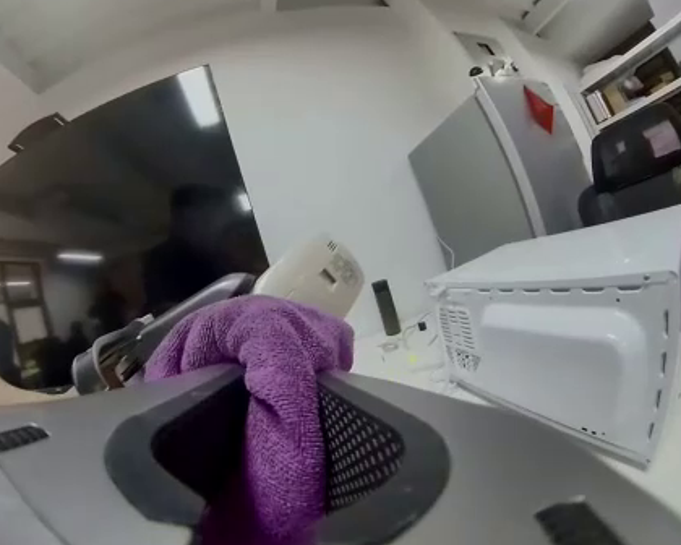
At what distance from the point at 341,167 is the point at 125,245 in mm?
927

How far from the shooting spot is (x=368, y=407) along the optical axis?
0.249ft

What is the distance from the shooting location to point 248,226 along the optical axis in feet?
1.533

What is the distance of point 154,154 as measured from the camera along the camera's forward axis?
0.407 metres

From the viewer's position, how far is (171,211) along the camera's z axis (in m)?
0.423

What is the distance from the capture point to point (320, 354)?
4.20 inches

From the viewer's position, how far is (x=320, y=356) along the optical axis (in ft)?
0.350

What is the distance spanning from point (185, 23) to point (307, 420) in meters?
1.935

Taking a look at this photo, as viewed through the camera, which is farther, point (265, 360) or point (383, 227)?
point (383, 227)

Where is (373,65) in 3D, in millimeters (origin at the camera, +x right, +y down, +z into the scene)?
(253, -1164, 1142)

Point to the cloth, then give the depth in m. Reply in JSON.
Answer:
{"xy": [276, 425], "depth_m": 0.084}

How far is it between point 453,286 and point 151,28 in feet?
6.682

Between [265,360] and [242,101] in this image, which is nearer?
[265,360]

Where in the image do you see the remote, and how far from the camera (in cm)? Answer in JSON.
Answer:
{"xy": [386, 308], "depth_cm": 102.0}

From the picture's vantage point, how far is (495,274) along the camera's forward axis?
408mm

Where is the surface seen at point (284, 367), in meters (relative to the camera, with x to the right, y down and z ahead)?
(-0.021, 0.038, 0.094)

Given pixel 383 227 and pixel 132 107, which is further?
pixel 383 227

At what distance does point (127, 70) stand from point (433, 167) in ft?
5.674

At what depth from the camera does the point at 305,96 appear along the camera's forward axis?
3.369 ft
